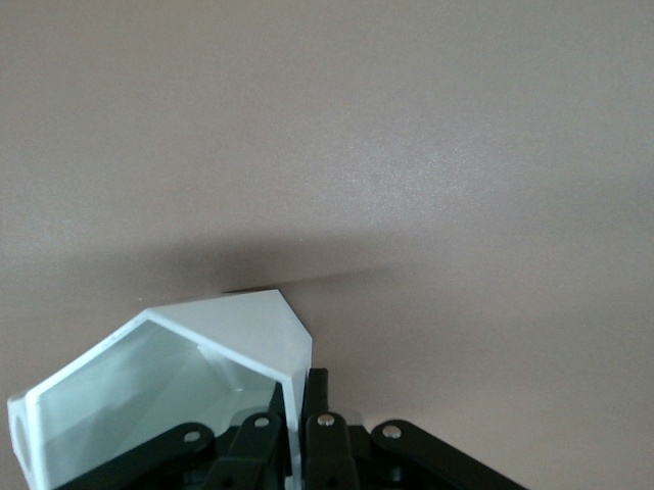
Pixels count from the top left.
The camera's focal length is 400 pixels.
1. Not the pixel distance, the real one: how far is the cup at (174, 384) from the spot at pixel (169, 352)? Answer in centimeters. Digits only.
1.5
2. Not the pixel distance, the real one: how far is the spot at pixel (381, 393) from the spot at pixel (177, 273)? Answer in centimeters. Digits only.
12.7
3. Not the pixel distance, the real one: how far is the spot at pixel (517, 154) from the spot at pixel (489, 337)? Answer in centimeters. Digits only.
9.7
4. Not the pixel distance, the real one: how far is the spot at pixel (58, 247) from the spot at pixel (106, 63)? Answer in centimeters. Digits only.
10.1
5. I want to know how far the cup at (174, 384) is from the camera. Answer in centimeters. Digits only.
18.3
6. Is the spot at pixel (106, 63) less than 43 centimetres out from the lens?
yep
